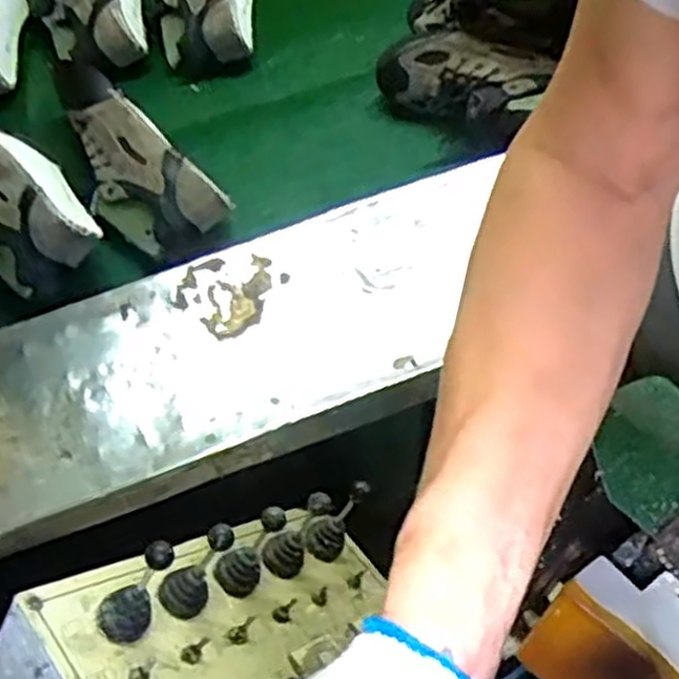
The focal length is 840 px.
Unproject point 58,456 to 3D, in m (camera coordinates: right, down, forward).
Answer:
(-0.265, 0.111, 0.794)

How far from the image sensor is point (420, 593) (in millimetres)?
330

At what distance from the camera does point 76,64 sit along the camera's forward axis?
1.029 meters

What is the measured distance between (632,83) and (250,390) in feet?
1.829

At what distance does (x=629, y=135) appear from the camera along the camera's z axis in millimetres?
365

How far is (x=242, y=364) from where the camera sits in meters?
0.850

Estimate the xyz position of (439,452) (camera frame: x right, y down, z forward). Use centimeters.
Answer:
(4.4, 5.0, 36.4)

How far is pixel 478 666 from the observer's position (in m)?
0.332

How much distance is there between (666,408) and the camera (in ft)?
1.587

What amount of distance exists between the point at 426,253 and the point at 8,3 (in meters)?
0.684

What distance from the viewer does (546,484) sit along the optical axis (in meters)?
0.363

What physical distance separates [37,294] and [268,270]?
0.855ft

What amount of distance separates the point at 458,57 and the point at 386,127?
127 millimetres

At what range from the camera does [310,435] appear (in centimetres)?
83.0

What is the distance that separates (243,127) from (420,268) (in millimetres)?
337

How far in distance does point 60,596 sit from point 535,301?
0.453 meters

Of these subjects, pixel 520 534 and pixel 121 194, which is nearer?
pixel 520 534

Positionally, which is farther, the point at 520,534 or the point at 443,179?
the point at 443,179

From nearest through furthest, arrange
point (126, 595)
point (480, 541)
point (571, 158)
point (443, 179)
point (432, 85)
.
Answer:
point (480, 541)
point (571, 158)
point (126, 595)
point (443, 179)
point (432, 85)

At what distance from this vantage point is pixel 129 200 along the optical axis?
0.973 m

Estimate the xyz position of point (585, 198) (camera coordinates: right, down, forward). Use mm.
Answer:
(112, -64, 381)

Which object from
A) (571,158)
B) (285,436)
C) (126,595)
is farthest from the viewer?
(285,436)

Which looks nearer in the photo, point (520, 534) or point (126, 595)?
point (520, 534)
